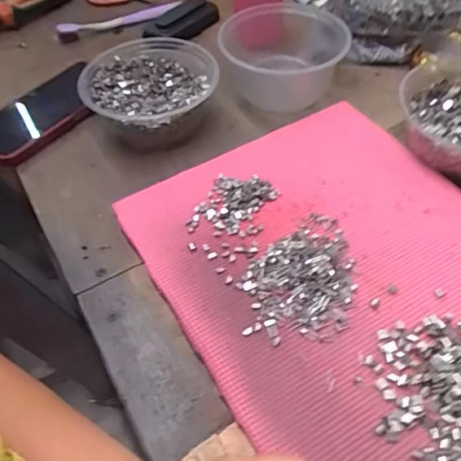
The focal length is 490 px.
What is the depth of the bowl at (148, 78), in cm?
53.0
